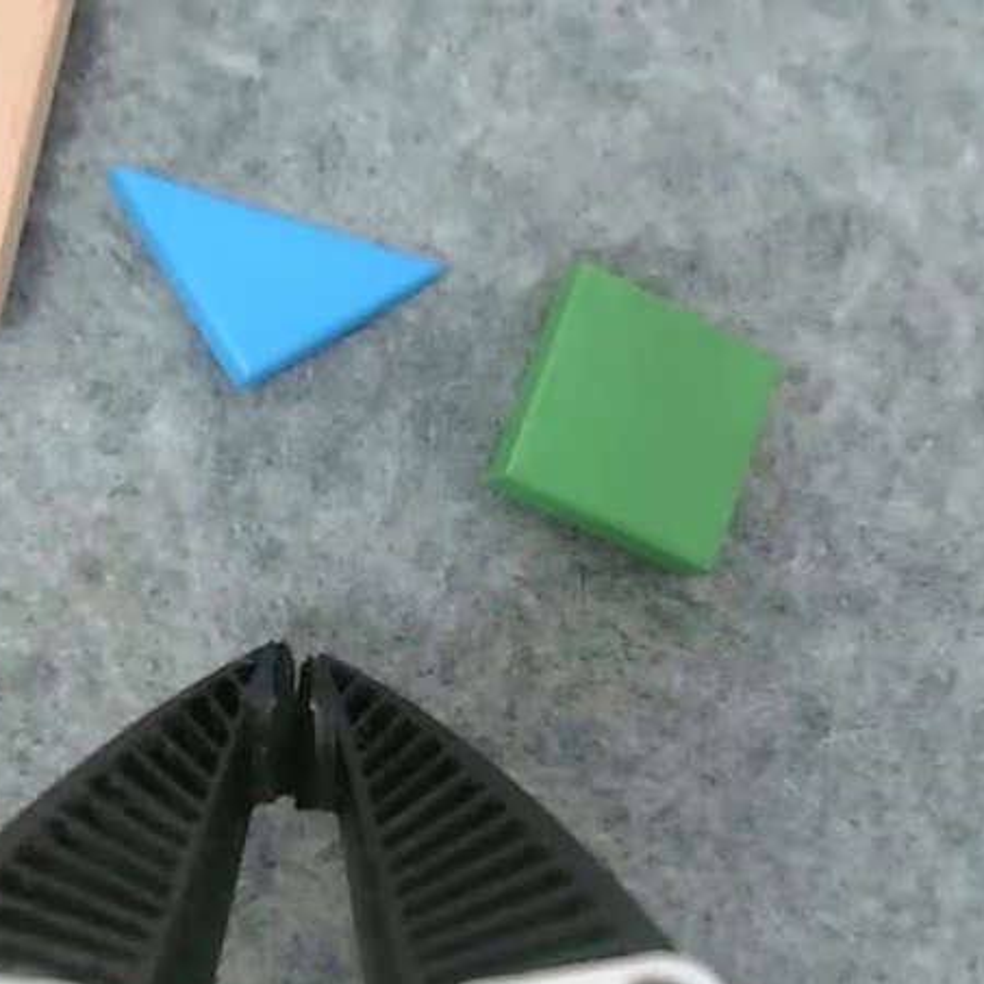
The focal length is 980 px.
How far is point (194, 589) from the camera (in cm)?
13.9
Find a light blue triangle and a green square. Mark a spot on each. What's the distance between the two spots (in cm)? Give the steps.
Light blue triangle: pixel (270, 283), depth: about 13.7 cm
Green square: pixel (637, 422), depth: about 14.4 cm
Offset across the image: about 5.7 cm
Depth offset = 14.4 - 13.7 = 0.7 cm
Total distance = sqrt(offset across the image^2 + depth offset^2) = sqrt(5.7^2 + 0.7^2) = 5.7 cm
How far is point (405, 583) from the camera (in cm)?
14.5
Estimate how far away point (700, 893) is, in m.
0.149
